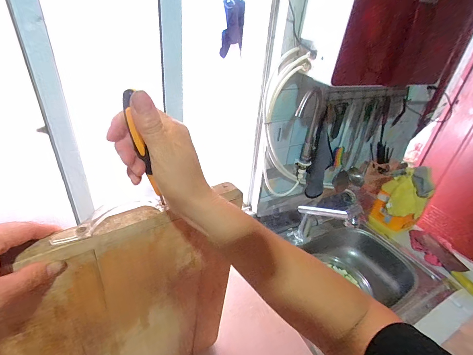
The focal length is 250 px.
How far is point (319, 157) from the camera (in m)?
0.97
